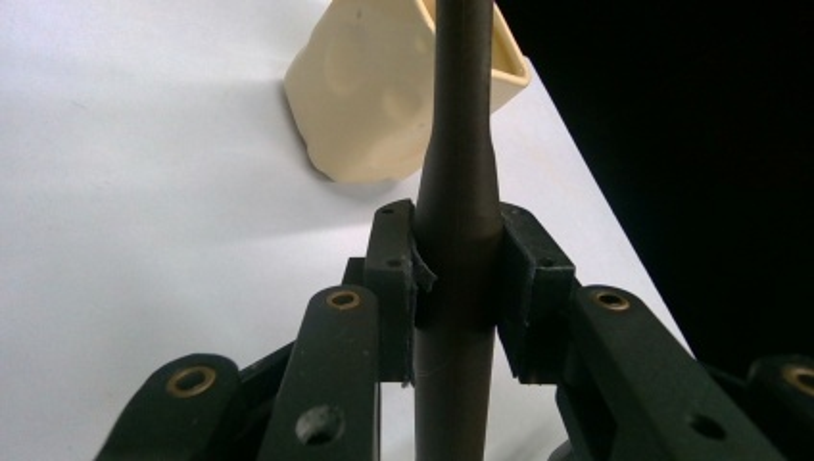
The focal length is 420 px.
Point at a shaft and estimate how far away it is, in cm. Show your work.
Location: (459, 250)
Endpoints: (415, 230), (502, 230)
Span in pixels = 502 − 415 = 87 px
Actual span ≈ 1.8 cm
Depth = focal length × actual span / span in pixels = 420 × 1.8 / 87 = 8.7 cm
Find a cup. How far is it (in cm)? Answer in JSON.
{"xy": [371, 106], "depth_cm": 19.8}
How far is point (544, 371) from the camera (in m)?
0.08
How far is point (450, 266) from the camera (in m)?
0.09
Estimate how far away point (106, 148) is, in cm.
17.6
